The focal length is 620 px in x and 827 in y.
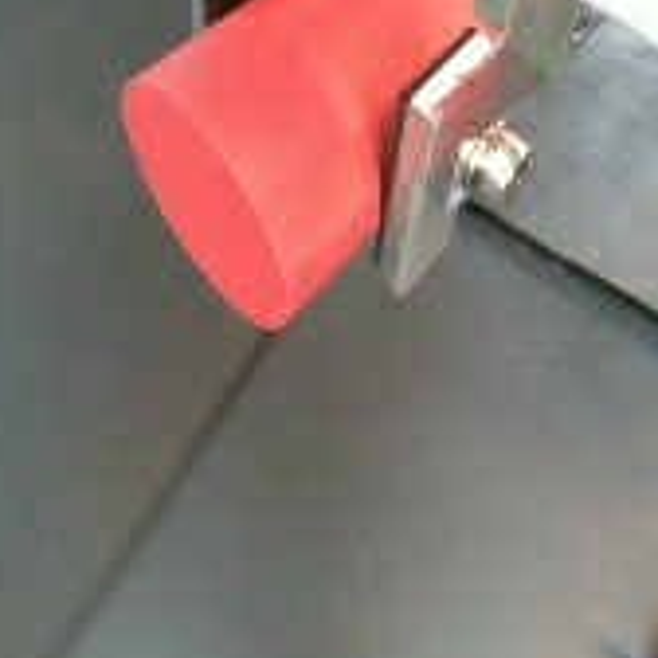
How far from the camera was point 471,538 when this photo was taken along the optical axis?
29.6cm

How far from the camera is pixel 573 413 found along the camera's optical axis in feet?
1.08

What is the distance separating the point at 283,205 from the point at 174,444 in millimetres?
188

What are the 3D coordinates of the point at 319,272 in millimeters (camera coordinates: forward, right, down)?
(131, -2, -9)

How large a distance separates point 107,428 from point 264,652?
9.9 centimetres

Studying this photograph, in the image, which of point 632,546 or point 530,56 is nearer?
point 530,56

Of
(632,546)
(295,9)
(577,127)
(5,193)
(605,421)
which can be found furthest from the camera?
(577,127)

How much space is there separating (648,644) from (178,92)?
10.70 inches

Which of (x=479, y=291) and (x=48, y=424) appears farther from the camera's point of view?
(x=479, y=291)

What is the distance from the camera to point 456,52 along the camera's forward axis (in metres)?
0.12

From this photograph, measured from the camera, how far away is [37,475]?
0.800ft

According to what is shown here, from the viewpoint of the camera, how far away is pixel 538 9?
10.3 centimetres

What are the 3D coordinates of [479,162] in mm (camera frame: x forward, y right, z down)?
(117, 28, -24)

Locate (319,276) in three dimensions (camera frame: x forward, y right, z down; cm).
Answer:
(13.2, -0.2, -0.9)

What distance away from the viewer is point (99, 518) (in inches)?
10.36

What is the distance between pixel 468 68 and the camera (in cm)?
11.4

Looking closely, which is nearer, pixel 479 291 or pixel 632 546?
pixel 632 546

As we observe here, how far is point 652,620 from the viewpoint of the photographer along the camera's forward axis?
0.29 metres

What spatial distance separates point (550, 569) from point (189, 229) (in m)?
0.22

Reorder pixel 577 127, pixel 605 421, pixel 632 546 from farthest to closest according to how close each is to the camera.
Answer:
pixel 577 127 → pixel 605 421 → pixel 632 546

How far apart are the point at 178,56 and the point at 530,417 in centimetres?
25.0

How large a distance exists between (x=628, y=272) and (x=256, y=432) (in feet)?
0.71

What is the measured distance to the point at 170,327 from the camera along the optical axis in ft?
0.94
